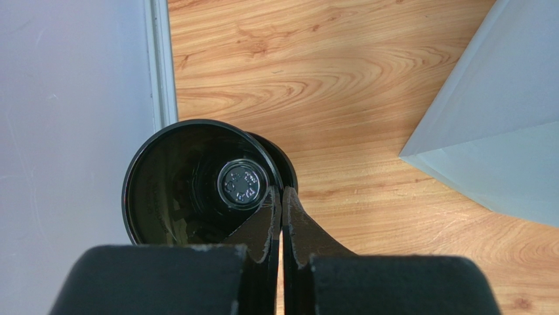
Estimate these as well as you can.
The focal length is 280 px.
Relative to the camera, is the spot at (385, 69) nearer than the point located at (174, 197)?
nope
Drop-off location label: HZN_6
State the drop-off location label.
HZN_6
distance from the spot at (245, 22) to the point located at (174, 197)? I need it in inches. Roughly is fine. Leave out the unit.
10
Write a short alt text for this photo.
A dark, round, open container sits on a wood-grain surface in front of a black gripper.
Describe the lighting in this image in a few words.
Fairly even, soft lighting
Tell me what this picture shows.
A robot gripper's black fingers reach toward a dark, hollow, cup-like object on a wood-grain surface, with pale bluish-grey objects at the left and right.
